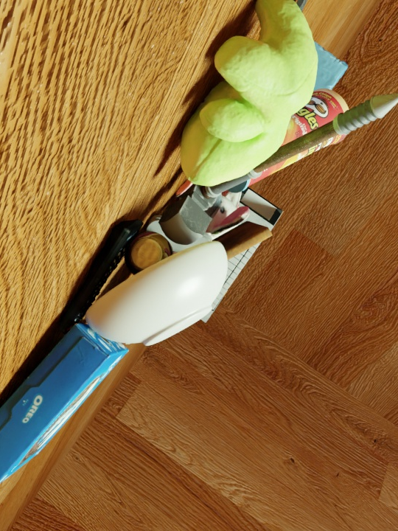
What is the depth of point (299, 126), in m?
0.941
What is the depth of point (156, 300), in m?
0.734
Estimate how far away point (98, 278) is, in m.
0.723
